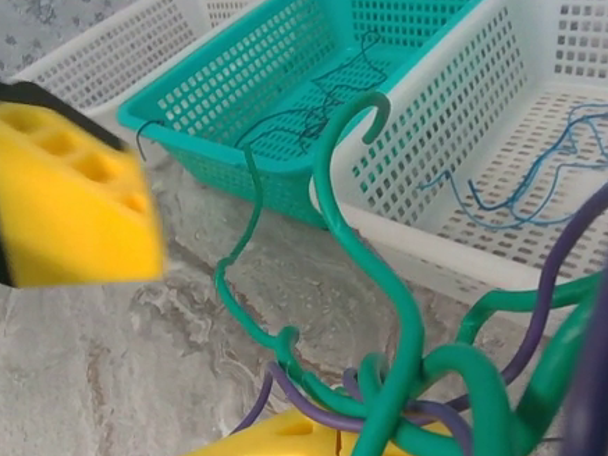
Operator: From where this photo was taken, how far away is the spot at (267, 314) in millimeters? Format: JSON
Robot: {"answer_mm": 431}
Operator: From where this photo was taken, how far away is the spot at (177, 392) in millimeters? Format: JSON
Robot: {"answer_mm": 404}
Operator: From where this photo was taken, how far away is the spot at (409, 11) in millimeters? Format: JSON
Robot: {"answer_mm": 619}
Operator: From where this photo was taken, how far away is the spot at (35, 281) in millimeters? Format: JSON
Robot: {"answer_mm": 168}
